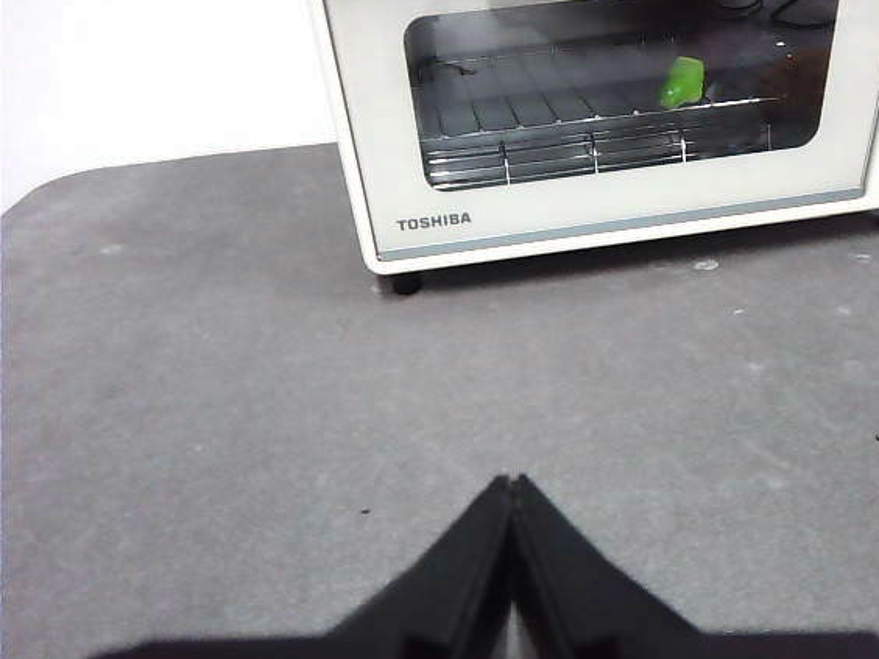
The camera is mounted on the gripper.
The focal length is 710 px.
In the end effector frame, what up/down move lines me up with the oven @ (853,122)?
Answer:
up: 5.5 cm
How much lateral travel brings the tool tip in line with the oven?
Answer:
right: 18.9 cm
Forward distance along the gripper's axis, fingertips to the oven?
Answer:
31.2 cm
